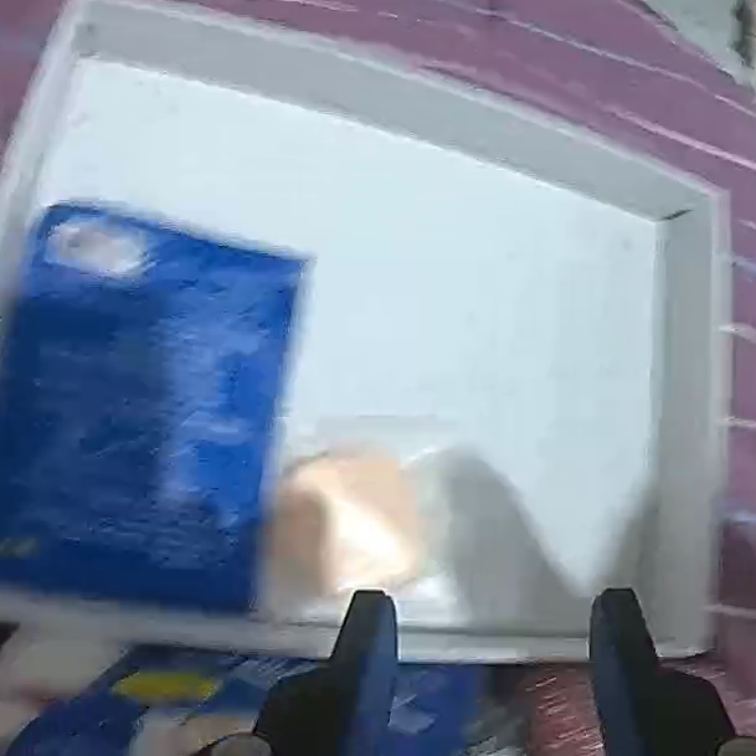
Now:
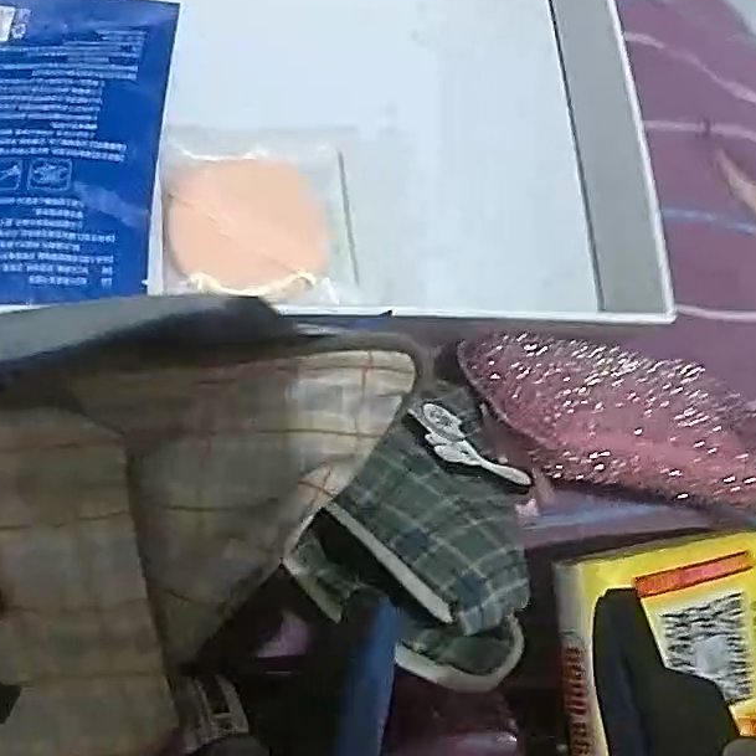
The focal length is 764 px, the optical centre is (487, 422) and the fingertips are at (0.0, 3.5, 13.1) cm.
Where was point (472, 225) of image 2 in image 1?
[549, 532]
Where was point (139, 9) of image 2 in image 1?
[267, 261]
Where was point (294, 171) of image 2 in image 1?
[400, 472]
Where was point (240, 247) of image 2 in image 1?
[344, 545]
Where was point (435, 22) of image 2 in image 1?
[548, 295]
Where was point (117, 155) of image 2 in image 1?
[237, 436]
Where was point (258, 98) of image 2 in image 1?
[372, 371]
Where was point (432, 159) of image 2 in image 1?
[525, 458]
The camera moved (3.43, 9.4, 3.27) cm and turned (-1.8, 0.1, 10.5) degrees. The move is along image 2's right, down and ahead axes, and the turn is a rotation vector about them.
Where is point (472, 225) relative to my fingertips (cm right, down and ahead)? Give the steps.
Match in image 1: (549, 532)
Lens distortion: small
Corrected for the turn = (549, 532) rotated by (1.8, -0.1, -10.5) degrees = (564, 495)
Parallax in y = 495 - 225 = 270 px
Pixels from centre = 495 - 422 = 73 px
Depth = (focal length * move down - pixels from centre * move ahead) / parallax = (764 * 9.4 - 73 * 3.27) / 270 = (7181.6 - 238.71) / 270 = 6942.89 / 270 = 25.7 cm
Right of the camera ≈ -0.5 cm
Down from the camera ≈ -6.8 cm
From the fingertips = (right, down, depth) - fingertips = (-0.5, -6.8, 25.7) - (0.0, 3.5, 13.1) = (-0.5, -10.3, 12.6) cm
Between the fingers? no
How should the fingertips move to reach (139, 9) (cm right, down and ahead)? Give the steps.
Match in image 1: (267, 261)
Lens distortion: too large to triangulate
Depth by eye ≈ 21.5 cm
Right of the camera ≈ -12.0 cm
Down from the camera ≈ -14.2 cm
From the fingertips = (right, down, depth) - fingertips = (-12.0, -14.2, 21.5) - (0.0, 3.5, 13.1) = (-12.0, -17.7, 8.4) cm
Between the fingers? no
